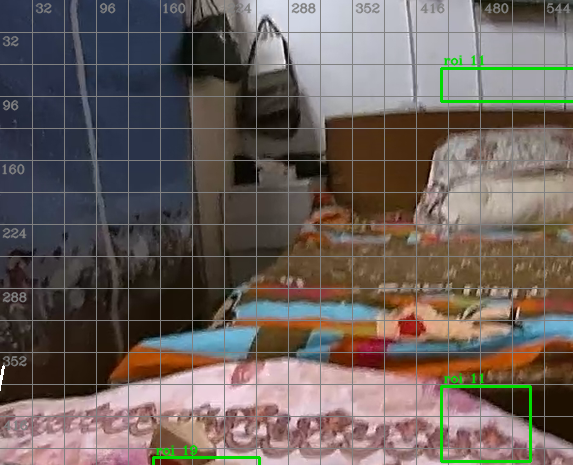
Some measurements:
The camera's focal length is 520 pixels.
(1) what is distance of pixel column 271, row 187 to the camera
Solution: The image puts pixel column 271, row 187 at a depth of 2.36 m.
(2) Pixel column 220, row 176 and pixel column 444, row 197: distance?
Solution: The 3D distance between pixel column 220, row 176 and pixel column 444, row 197 comes to 1.02 m.
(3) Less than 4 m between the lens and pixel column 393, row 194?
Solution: Yep
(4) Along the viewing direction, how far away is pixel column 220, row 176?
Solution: The estimated depth of pixel column 220, row 176 from the camera is 2.45 m.
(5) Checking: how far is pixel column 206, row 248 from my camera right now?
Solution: The range from the camera to pixel column 206, row 248 is 2.18 m.
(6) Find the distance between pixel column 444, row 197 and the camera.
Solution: Relative to the camera, pixel column 444, row 197 sits at a depth of 2.10 m.
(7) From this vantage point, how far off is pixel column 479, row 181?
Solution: Pixel column 479, row 181 has a depth from the camera of 2.04 m.
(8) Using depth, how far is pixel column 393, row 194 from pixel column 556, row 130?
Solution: The segment joining pixel column 393, row 194 and pixel column 556, row 130 has a length of 0.86 m.
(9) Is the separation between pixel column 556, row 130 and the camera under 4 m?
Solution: Yep
